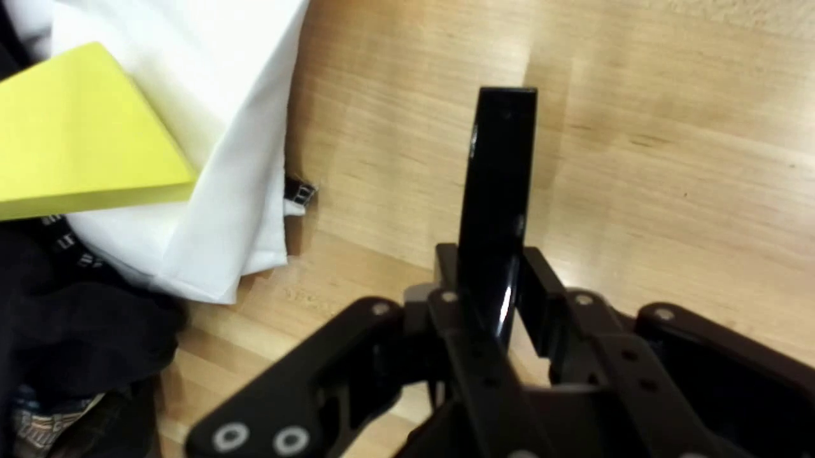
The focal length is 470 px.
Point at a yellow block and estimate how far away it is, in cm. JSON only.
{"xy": [82, 133], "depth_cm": 19.6}
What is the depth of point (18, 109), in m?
0.191
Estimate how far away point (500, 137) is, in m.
0.148
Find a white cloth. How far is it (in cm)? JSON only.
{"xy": [248, 152], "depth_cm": 19.7}
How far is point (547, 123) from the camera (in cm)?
19.3
